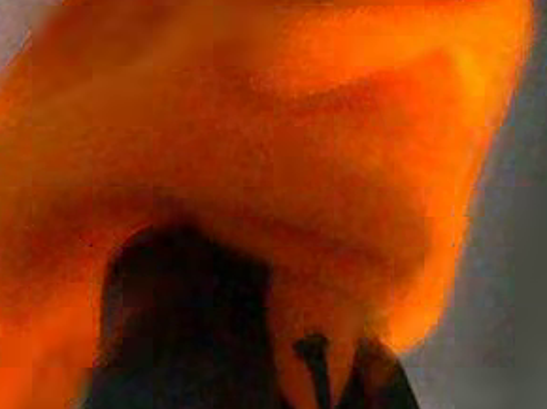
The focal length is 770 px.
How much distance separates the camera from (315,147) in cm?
7.1

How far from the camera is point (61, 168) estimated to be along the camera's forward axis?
0.258 ft

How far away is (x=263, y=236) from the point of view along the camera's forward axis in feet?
0.232

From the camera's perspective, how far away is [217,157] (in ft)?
0.235

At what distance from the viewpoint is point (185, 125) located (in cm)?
7.3

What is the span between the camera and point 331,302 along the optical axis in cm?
6.8

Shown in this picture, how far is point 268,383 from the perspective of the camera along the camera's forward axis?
0.202 feet

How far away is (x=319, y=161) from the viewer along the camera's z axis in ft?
0.230

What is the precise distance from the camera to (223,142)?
0.236 ft
